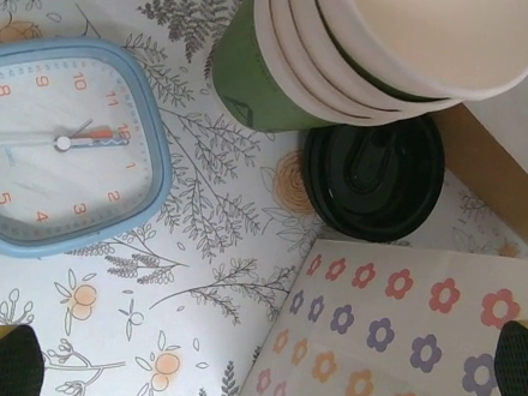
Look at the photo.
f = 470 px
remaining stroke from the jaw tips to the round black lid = 0.19 meters
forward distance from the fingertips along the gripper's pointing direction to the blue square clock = 0.12 meters
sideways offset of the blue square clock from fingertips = 0.09 meters to the left
